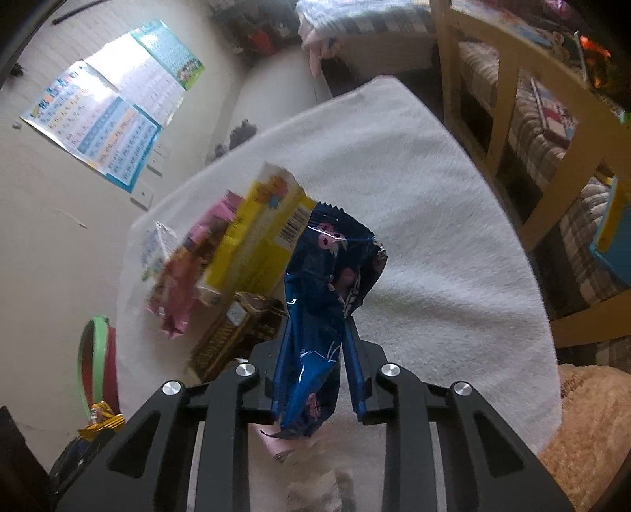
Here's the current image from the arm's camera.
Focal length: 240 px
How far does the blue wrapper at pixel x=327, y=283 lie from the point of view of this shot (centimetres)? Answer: ~11.2 cm
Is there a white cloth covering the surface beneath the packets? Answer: Yes, a white cloth covers the surface beneath the packets.
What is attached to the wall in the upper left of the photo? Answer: Printed paper sheets or posters are attached to the wall there.
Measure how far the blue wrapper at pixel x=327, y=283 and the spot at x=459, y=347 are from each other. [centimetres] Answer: ~10.3 cm
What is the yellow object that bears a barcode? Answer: It is a package, apparently a small box or packet of a packaged product.
